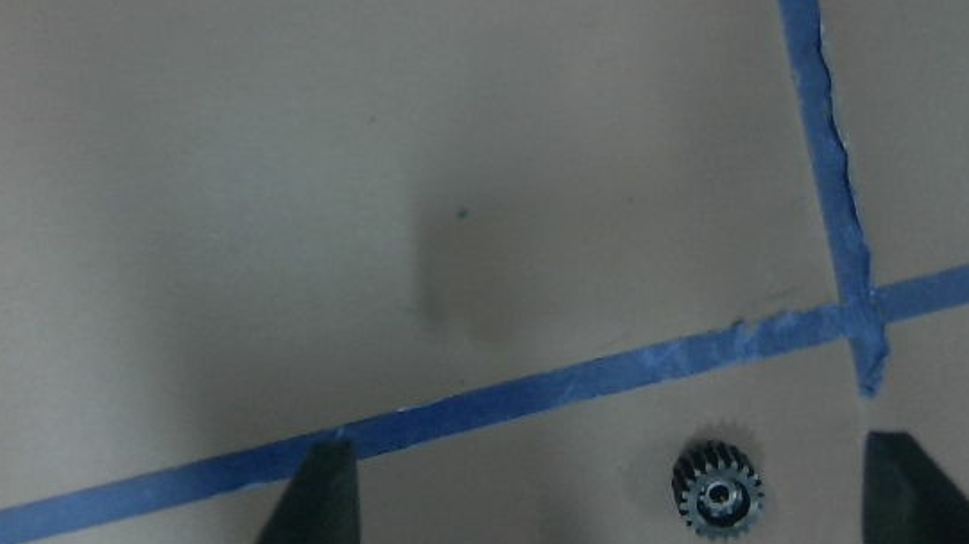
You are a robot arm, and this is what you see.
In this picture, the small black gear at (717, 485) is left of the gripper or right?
Right
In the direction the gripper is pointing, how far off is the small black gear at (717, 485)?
4.9 cm
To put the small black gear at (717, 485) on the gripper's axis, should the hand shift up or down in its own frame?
Down
